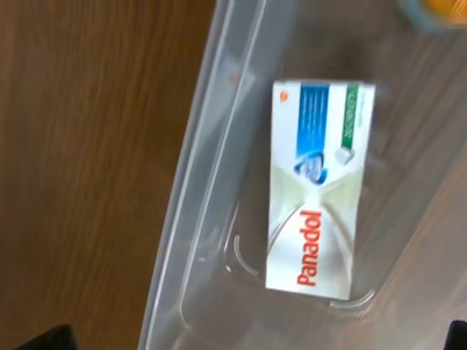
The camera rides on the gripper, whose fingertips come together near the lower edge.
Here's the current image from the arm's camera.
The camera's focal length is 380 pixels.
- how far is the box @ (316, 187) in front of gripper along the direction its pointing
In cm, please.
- Around 12.3 centimeters forward.
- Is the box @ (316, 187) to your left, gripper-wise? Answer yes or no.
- No
